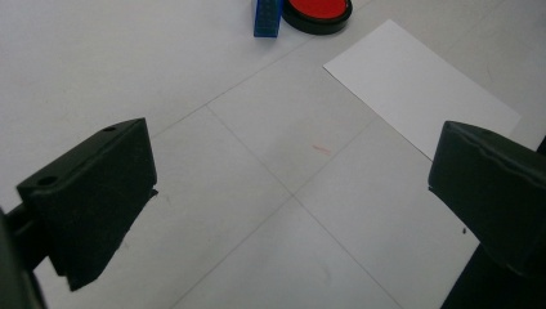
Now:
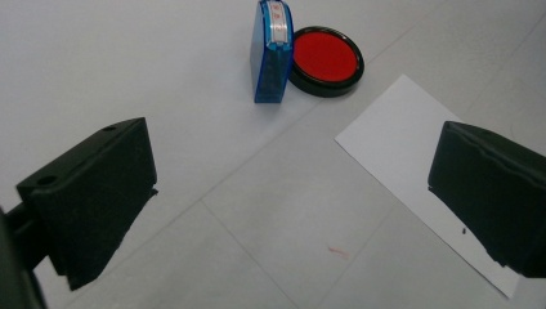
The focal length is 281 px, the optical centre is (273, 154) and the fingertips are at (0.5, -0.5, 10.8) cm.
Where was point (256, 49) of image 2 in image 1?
out of view
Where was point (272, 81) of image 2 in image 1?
[269, 19]
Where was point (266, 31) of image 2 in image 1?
out of view
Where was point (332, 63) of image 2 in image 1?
[323, 3]
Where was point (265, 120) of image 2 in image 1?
[263, 50]
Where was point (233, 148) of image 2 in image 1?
[234, 70]
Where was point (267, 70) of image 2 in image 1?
[264, 9]
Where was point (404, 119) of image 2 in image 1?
[388, 54]
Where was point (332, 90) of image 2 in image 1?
[323, 27]
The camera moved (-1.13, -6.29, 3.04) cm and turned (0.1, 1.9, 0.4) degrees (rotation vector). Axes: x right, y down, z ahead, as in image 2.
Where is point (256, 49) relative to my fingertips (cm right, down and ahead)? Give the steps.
In image 1: out of view, so can't triangulate
Depth ≈ 19.7 cm
Right of the camera = (x − centre x) × depth ÷ focal length = (256 − 273) × 19.7 ÷ 281 = -1.2 cm
Down from the camera = (y − centre y) × depth ÷ focal length = (49 − 154) × 19.7 ÷ 281 = -7.4 cm
From the fingertips = (right, down, depth) − fingertips = (-1.2, -7.4, 19.7) − (0.5, -0.5, 10.8) = (-1.7, -6.9, 8.9) cm
Is that point where the fingertips would close? no
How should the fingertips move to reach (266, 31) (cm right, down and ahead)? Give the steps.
In image 1: out of view, so can't triangulate
Depth ≈ 17.3 cm
Right of the camera = (x − centre x) × depth ÷ focal length = (266 − 273) × 17.3 ÷ 281 = -0.4 cm
Down from the camera = (y − centre y) × depth ÷ focal length = (31 − 154) × 17.3 ÷ 281 = -7.6 cm
From the fingertips = (right, down, depth) − fingertips = (-0.4, -7.6, 17.3) − (0.5, -0.5, 10.8) = (-0.9, -7.1, 6.5) cm
Is that point where the fingertips would close? no
